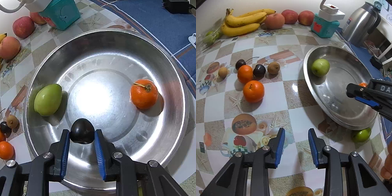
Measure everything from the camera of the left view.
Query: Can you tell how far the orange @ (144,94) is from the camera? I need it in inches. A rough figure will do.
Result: It's roughly 5 inches from the lens.
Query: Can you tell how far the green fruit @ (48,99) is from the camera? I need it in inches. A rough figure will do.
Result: It's roughly 7 inches from the lens.
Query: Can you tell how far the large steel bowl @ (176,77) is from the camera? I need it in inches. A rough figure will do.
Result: It's roughly 4 inches from the lens.
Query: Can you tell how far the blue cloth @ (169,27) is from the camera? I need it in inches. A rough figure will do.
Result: It's roughly 6 inches from the lens.
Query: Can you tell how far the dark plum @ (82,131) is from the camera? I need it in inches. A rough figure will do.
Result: It's roughly 5 inches from the lens.
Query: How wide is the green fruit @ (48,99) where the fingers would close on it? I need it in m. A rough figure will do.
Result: About 0.04 metres, judging by the image.
